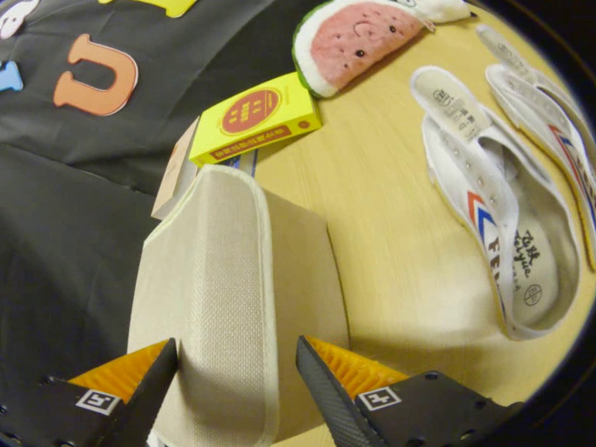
The spot at pixel <123, 368> lies at roughly 7.7 cm from the camera.
The direct distance between the spot at pixel <138, 383> and the spot at pixel <400, 356> works out to 21.6 cm.
The front-to-back separation from the spot at pixel <400, 356> back to the spot at pixel <373, 315> is 4.3 cm.
Measured from the camera, the farther of the spot at pixel <361, 62> and the spot at pixel <272, 69> is the spot at pixel <272, 69>.
